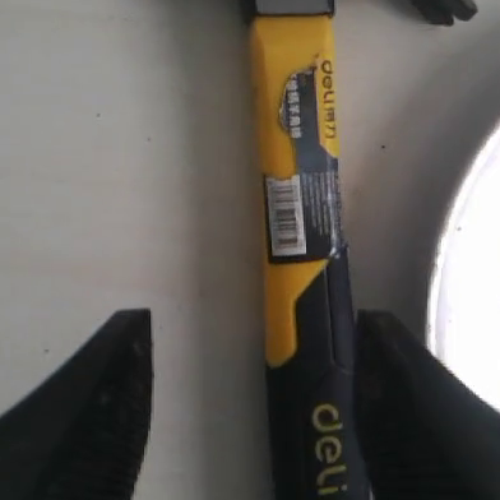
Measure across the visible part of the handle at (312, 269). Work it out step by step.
Actual size ≈ 2.4 cm
Endpoints: (266, 274), (347, 267)
Size in the image = √((347 − 266)² + (274 − 267)²) = 81 px
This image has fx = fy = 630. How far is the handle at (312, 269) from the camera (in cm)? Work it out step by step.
Distance = focal length × actual size ÷ size in the image = 630 × 2.4 ÷ 81 = 18.7 cm
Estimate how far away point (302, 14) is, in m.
0.178
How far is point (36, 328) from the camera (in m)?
0.192
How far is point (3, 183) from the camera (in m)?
0.189
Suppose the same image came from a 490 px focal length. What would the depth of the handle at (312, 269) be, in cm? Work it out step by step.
Distance = focal length × actual size ÷ size in the image = 490 × 2.4 ÷ 81 = 14.5 cm
